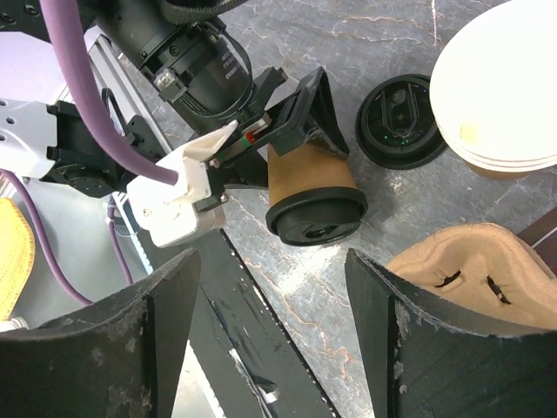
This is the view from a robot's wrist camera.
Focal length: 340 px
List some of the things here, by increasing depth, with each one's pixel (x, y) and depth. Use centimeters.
1. black plastic lid: [313, 217]; 25.5 cm
2. black plastic lid: [396, 127]; 30.5 cm

